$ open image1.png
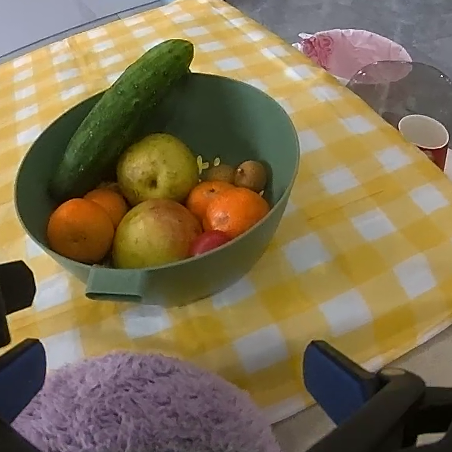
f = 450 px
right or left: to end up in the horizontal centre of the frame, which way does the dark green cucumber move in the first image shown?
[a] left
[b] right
b

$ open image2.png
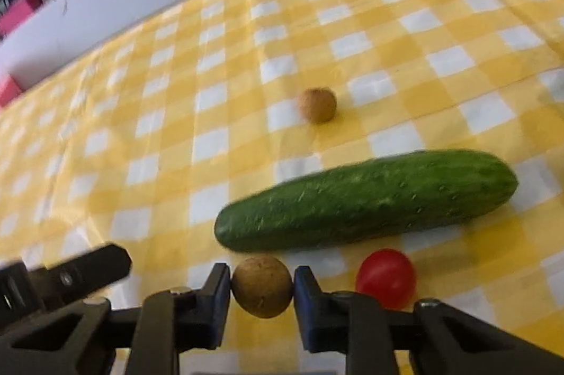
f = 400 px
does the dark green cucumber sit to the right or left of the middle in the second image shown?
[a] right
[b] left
a

